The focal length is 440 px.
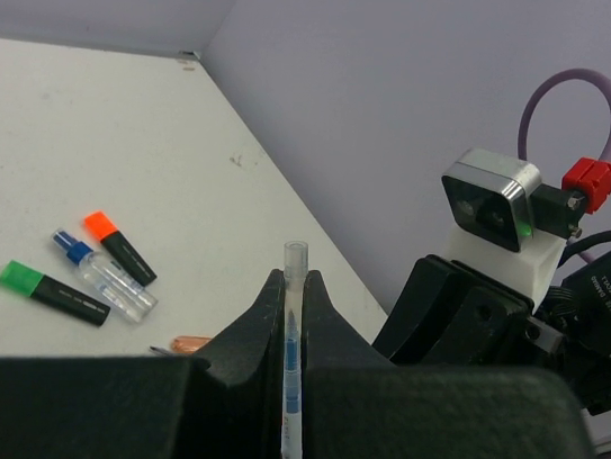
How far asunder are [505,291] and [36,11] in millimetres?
750

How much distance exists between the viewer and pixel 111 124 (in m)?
0.644

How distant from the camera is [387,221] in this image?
807mm

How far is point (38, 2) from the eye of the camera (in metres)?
0.641

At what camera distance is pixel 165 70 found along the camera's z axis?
81.3 centimetres

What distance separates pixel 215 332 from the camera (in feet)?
0.316

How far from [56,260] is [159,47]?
55.1 centimetres

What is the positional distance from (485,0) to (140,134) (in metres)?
0.560

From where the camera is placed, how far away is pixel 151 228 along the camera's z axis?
0.579 m

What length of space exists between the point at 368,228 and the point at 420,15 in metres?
0.376

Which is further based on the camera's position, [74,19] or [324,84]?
[324,84]

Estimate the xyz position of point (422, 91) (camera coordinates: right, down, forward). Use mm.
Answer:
(196, -230, 727)

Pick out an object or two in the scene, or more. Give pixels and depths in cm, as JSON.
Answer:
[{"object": "blue-capped bottle", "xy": [102, 276], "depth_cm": 47.2}, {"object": "green-capped highlighter", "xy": [53, 291], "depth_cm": 43.6}]

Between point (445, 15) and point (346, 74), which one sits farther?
point (346, 74)

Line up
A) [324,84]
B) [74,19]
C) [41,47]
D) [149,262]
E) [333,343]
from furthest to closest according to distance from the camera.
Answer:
[324,84], [74,19], [41,47], [149,262], [333,343]

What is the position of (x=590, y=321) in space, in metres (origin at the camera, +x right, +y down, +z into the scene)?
(0.157, 0.050, 0.235)

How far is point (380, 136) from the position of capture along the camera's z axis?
78.2 centimetres

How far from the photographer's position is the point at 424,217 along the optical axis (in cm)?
76.9
